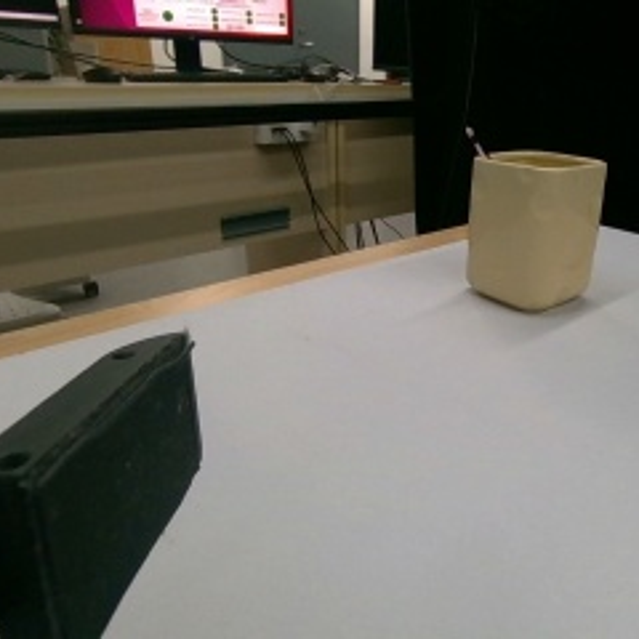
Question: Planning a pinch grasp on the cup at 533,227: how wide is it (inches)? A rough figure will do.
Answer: Approximately 4 inches.

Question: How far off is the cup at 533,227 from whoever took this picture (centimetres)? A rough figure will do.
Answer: Approximately 41 centimetres.

